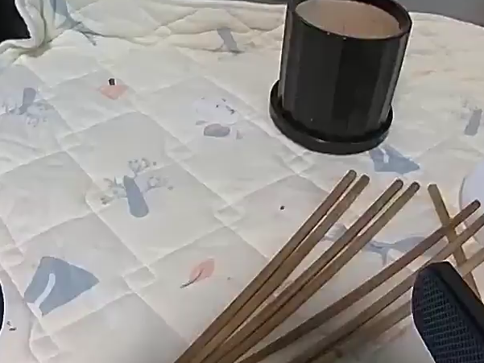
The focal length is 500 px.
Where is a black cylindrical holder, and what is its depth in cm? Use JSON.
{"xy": [314, 107], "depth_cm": 39.3}
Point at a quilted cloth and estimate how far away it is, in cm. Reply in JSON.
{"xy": [117, 169], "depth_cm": 39.2}
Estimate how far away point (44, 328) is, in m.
0.282
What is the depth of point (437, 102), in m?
0.463
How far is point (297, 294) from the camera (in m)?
0.302
